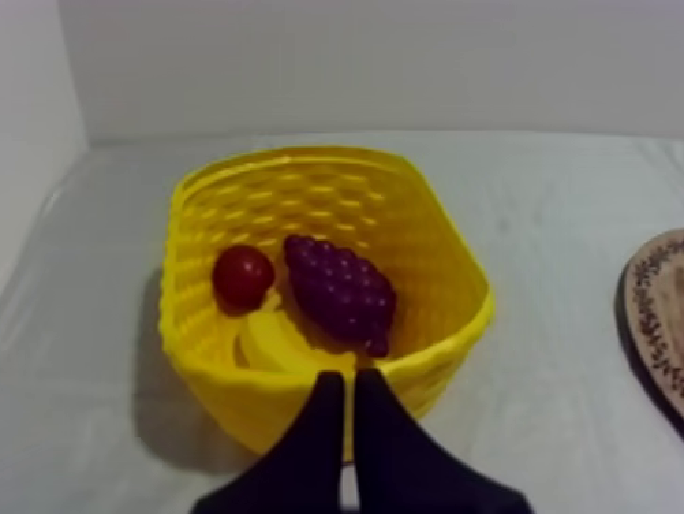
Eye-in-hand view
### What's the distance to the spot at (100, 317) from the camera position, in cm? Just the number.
43.7

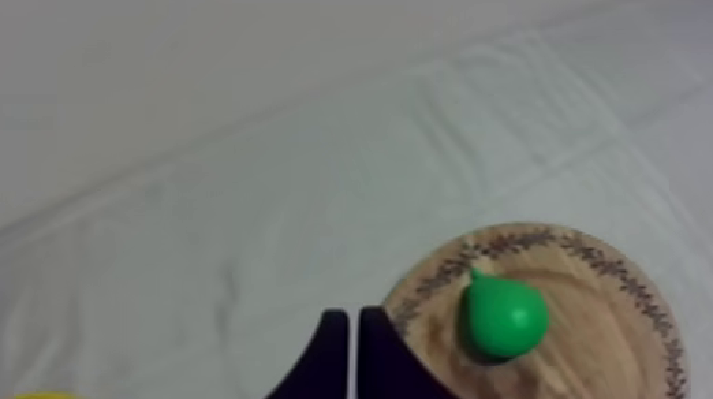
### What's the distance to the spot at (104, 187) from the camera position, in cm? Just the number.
57.9

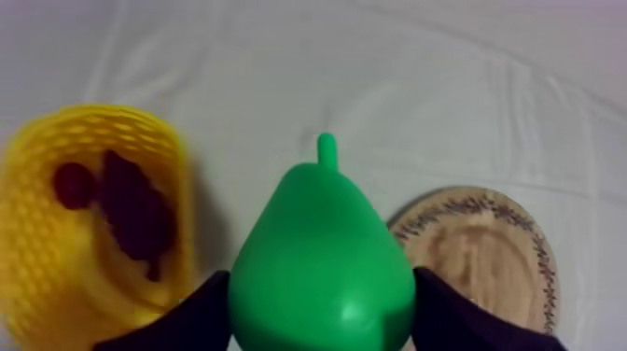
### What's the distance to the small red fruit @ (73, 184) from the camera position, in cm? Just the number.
32.2

